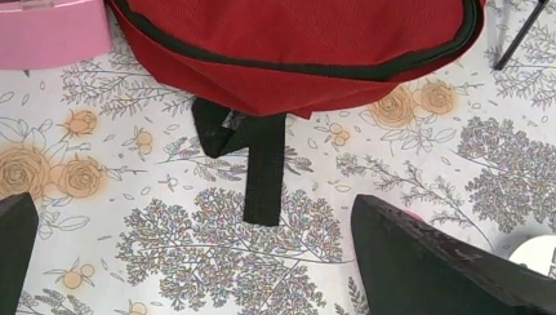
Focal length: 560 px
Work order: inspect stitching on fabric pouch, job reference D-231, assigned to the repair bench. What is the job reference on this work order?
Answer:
It is D-231.
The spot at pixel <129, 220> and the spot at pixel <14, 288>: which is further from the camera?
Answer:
It would be the spot at pixel <129, 220>.
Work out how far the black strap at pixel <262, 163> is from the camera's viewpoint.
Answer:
39.8 cm, roughly.
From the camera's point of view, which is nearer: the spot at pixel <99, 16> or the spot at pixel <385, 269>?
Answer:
That's the spot at pixel <385, 269>.
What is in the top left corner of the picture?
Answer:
It is a pink object that looks like part of a plastic box or container.
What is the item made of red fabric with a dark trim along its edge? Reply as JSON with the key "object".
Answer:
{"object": "bag"}
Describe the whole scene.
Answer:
A red bag with a dangling black strap lies on a pale surface printed with flowers and leafy branches. A pink object sits in the top left corner, and something white and round is partly visible at the right edge. The dark gripper fingers reach in from the lower left and lower right.
